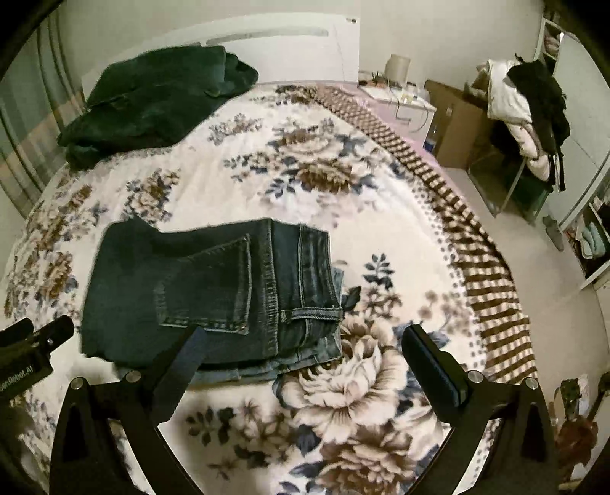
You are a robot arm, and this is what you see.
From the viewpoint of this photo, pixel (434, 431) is 0.211 m away.
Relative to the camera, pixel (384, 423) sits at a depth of 0.224 m.
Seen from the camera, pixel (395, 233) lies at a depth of 0.370 m.
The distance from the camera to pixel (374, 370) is 0.262 m.
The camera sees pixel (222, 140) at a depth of 0.530 m.
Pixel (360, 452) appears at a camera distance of 0.207 m.
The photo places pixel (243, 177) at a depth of 0.450 m.
